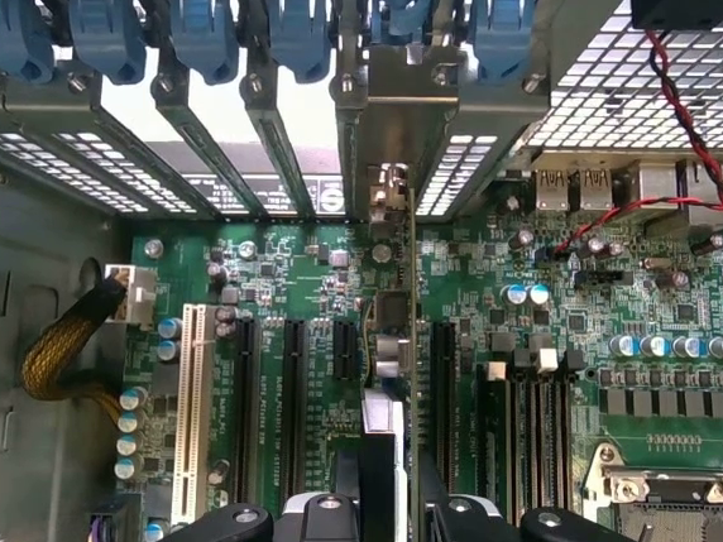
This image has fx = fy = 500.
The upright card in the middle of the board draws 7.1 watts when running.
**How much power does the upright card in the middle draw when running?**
7.1 watts

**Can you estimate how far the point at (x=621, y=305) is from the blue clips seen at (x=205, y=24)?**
about 0.195 metres

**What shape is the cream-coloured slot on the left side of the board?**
It is a long, thin rectangle.

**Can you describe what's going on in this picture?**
The camera is looking into an open computer case with a green circuit board full of slots and small components. A card stands upright in the middle, with metal slot brackets and blue plastic clips along the top. Black and silver gripper fingers reach in from the bottom edge.

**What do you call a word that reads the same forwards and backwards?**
A palindrome

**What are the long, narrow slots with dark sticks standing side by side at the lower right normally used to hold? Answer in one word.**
Memory

